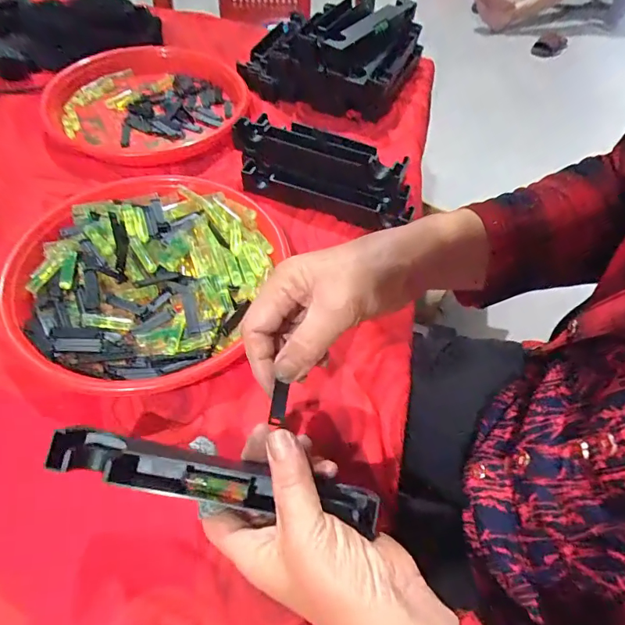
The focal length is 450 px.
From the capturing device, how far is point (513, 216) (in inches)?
12.24

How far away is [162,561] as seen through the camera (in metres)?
0.30

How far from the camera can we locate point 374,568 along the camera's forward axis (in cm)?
23.3

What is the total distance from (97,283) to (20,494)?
0.597 feet

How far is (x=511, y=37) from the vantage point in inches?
86.22

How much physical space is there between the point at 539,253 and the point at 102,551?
14.64 inches

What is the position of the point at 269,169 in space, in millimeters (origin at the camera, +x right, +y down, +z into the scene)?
(-47, -159, 496)

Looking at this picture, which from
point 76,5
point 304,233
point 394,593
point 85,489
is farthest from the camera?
point 76,5

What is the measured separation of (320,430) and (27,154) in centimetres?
47.1

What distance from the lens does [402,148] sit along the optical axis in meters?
0.59

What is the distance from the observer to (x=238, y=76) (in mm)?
615

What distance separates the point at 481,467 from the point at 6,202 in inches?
21.47

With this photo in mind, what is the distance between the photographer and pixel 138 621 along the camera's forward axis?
0.28 metres

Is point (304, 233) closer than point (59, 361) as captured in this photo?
No

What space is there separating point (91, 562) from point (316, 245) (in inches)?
13.08

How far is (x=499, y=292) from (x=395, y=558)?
0.21m

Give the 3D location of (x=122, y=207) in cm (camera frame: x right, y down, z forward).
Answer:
(-19.6, -10.8, 46.0)

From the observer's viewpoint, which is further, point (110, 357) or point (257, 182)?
point (257, 182)

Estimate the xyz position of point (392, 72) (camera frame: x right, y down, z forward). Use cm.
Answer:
(11.4, -34.3, 63.8)

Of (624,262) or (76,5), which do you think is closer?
(624,262)

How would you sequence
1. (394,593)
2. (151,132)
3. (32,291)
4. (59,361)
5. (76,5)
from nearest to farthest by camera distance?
(394,593) → (59,361) → (32,291) → (151,132) → (76,5)

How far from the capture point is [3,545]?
31.7cm

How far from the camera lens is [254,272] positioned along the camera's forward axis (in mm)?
423
